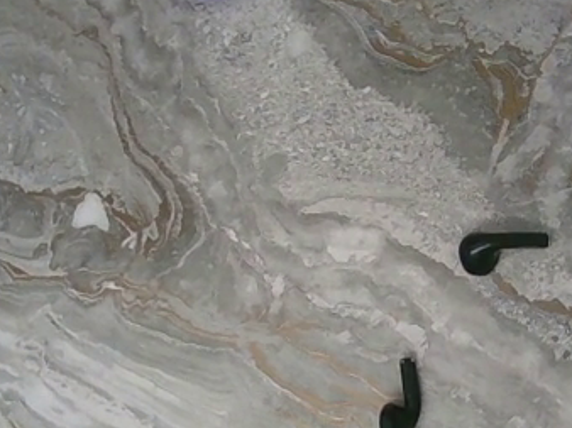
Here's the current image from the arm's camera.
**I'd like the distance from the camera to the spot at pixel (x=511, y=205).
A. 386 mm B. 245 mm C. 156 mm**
B

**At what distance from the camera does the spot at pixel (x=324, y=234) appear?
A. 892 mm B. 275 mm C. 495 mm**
B

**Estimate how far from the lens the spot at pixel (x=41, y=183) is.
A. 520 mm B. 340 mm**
B

